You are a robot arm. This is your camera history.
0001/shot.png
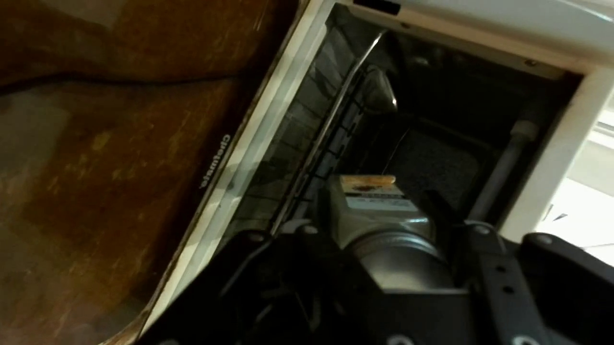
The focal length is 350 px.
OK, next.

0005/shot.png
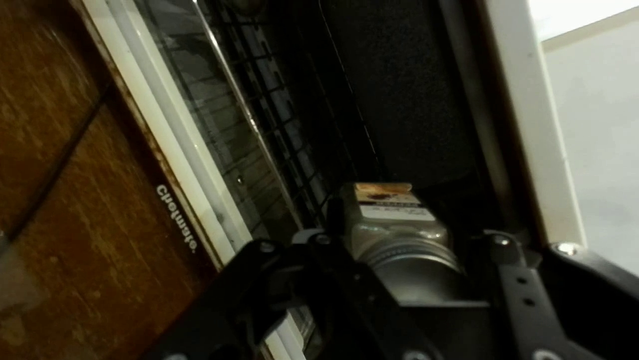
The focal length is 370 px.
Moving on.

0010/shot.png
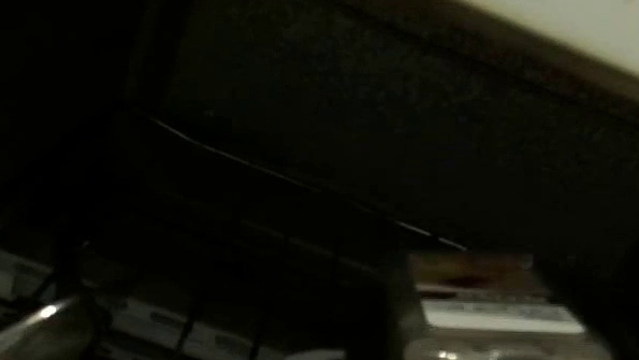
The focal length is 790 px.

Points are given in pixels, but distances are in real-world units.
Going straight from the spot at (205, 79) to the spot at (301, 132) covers 50 mm.
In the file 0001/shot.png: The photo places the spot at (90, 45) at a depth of 163 mm.
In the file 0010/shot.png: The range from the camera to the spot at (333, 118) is 371 mm.
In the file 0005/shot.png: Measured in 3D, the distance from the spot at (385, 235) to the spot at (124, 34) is 160 mm.
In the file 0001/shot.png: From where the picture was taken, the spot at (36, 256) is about 188 mm away.
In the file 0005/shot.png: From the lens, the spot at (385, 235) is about 143 mm away.
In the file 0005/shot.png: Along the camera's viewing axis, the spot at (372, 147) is 414 mm out.
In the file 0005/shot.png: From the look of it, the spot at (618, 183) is 1243 mm from the camera.
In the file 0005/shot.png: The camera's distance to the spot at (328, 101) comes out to 397 mm.
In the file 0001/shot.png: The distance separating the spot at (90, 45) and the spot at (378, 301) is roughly 168 mm.
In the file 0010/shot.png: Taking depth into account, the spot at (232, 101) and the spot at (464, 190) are 117 mm apart.
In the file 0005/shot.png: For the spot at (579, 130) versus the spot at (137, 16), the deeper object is the spot at (579, 130).
